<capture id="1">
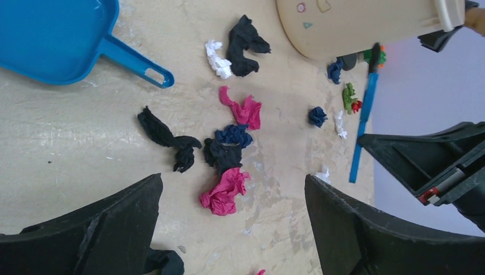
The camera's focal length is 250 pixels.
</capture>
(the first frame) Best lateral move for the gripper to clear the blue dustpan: right.
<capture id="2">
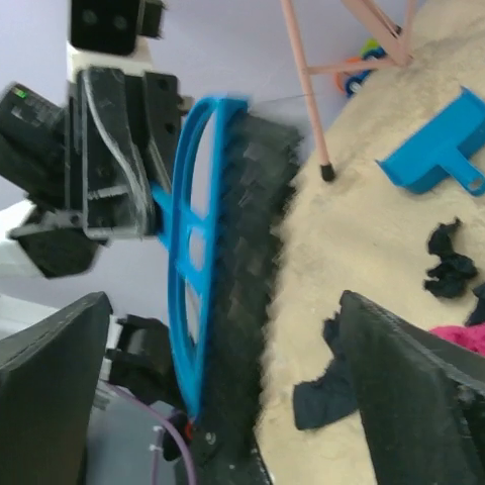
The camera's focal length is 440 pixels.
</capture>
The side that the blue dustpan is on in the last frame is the right.
